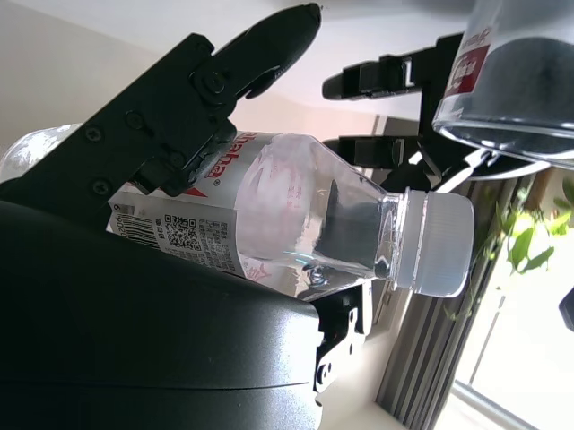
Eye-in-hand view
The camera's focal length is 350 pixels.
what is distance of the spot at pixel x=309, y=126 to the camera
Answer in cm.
It's 98.2 centimeters away.
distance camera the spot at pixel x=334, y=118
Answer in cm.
101.9 centimeters, roughly.
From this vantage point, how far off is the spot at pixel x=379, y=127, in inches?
Roughly 43.5 inches from the viewpoint.
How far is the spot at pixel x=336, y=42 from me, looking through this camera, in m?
Approximately 0.339 meters.
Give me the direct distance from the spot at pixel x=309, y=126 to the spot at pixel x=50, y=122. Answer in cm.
Roughly 60.3 centimeters.
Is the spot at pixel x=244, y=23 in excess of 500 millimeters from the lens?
No.
